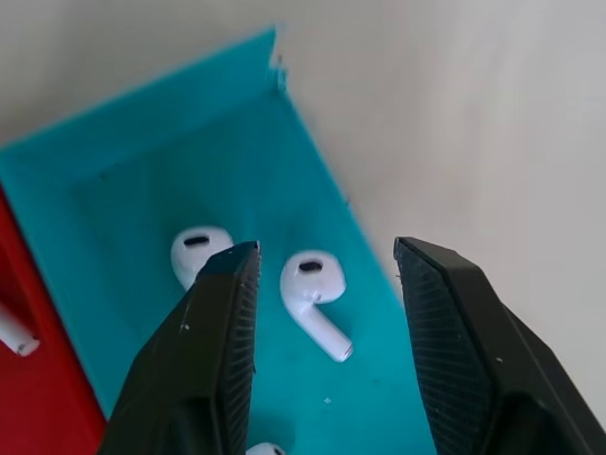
Farther one, the point at x=438, y=269 or the point at x=276, y=248?
=> The point at x=276, y=248
Work out how far the point at x=68, y=56 is from the camera's viewpoint. Give it in mm.
=> Roughly 144 millimeters
What's the camera's distance to the point at x=318, y=162, in mm?
=> Roughly 143 millimeters
